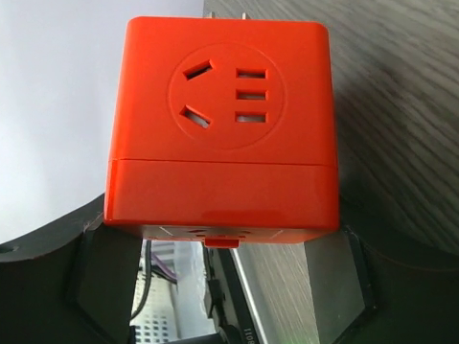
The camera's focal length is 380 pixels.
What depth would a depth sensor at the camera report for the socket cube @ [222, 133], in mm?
96
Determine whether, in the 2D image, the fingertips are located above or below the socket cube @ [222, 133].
below
